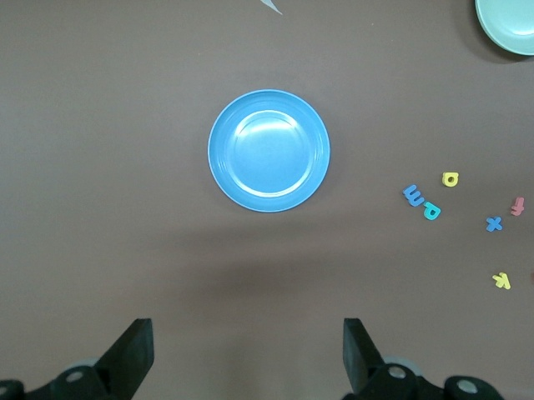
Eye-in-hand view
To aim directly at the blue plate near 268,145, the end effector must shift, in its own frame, up.
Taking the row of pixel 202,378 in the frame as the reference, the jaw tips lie above it.
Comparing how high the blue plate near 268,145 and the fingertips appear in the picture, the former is higher.
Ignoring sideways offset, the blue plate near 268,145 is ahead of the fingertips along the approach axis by 39 centimetres.
